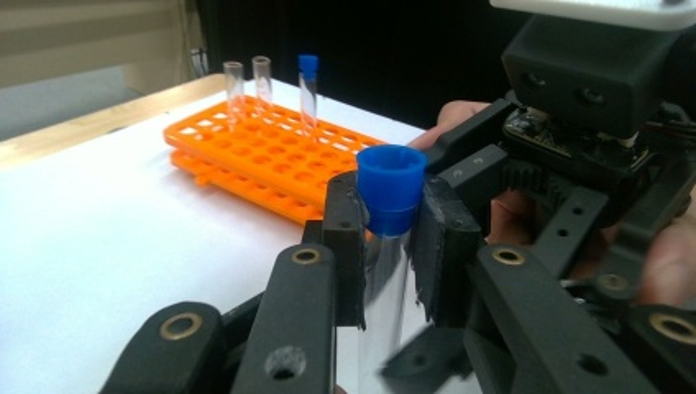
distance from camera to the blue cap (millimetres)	93
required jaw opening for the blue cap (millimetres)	17
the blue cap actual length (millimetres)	27
